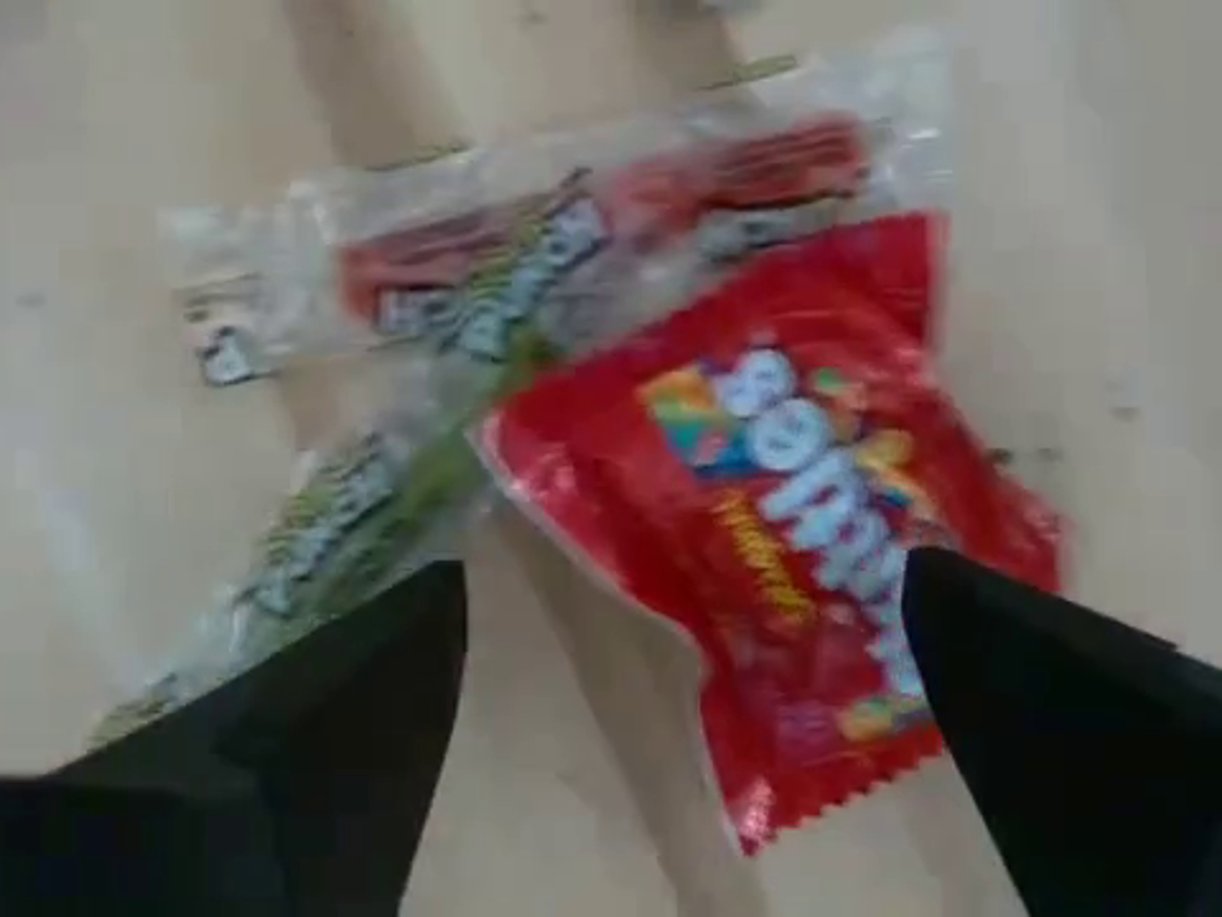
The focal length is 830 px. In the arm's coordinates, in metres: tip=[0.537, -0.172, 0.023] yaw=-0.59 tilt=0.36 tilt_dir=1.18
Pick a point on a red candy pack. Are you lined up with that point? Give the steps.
Red candy pack: pixel (782, 513)
Going straight down, the gripper lands at: (692, 602)
Error right in the image ≈ 0.012 m
Error up in the image ≈ 0.011 m
Image right, in the arm's axes = (cos(yaw), sin(yaw)) = (cos(-0.59), sin(-0.59)) = (0.831, -0.556)
Image up, in the arm's axes = (-sin(yaw), cos(yaw)) = (0.556, 0.831)
Move = error right · image right + error up · image up = 0.012 · (0.831, -0.556) + 0.011 · (0.556, 0.831) = (0.016, 0.002) m
Goal = tip + move = (0.537, -0.172) + (0.016, 0.002) = (0.553, -0.170) m
Distance to move = √(0.016² + 0.002²) = 0.016 m
Lined up (within 0.02 m)? 0.016 < 0.02, so yes
